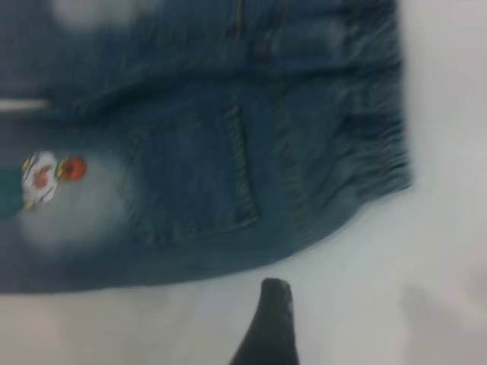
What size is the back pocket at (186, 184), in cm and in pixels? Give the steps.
Physical span ~ 11.7 cm
Edge pixels: (175, 119), (195, 236)
Apparent span = sqrt((195 - 175)**2 + (236 - 119)**2) = 119 px
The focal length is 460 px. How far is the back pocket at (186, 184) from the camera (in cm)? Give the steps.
Distance from the camera = focal length * physical span / apparent span = 460 * 11.7 / 119 = 45.2 cm
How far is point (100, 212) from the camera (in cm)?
46.0
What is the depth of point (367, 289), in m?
0.369
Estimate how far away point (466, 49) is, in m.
0.373
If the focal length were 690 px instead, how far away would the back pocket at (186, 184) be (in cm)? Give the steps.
Distance from the camera = focal length * physical span / apparent span = 690 * 11.7 / 119 = 67.8 cm
